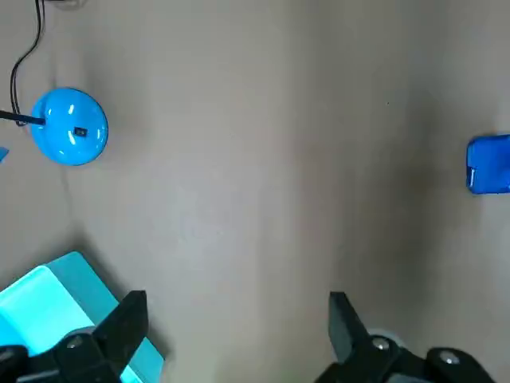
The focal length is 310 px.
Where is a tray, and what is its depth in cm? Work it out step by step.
Location: (488, 163)
Opposite edges: (487, 135), (487, 194)
Apparent span = 194 − 135 = 59 px
Real span ≈ 11.0 cm
Distance = focal length × real span ÷ apparent span = 310 × 11.0 ÷ 59 = 57.8 cm
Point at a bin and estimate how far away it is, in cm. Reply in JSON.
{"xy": [48, 307], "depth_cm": 63.4}
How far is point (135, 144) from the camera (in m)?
0.585
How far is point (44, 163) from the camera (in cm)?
59.1
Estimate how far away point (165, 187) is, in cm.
59.9
